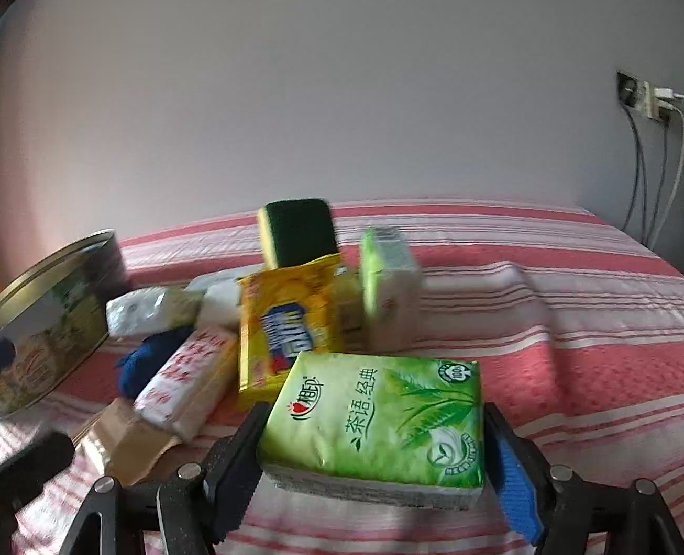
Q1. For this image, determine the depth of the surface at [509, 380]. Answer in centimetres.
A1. Estimated at 14.3 centimetres.

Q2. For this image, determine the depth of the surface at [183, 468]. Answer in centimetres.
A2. Estimated at 6.8 centimetres.

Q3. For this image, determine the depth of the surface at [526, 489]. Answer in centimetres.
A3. Estimated at 5.6 centimetres.

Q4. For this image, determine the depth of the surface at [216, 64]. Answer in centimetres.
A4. Estimated at 41.4 centimetres.

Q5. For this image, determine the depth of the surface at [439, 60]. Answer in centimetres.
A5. Estimated at 39.8 centimetres.

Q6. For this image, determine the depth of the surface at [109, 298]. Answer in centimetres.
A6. Estimated at 23.7 centimetres.

